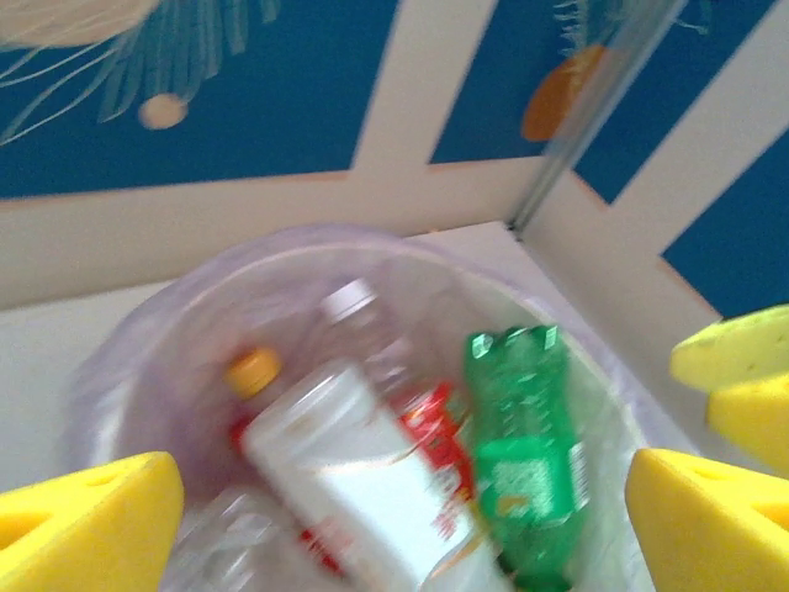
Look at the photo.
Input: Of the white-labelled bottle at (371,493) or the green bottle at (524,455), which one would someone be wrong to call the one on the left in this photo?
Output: the green bottle
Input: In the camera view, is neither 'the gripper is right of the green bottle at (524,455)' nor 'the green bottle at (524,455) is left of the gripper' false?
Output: no
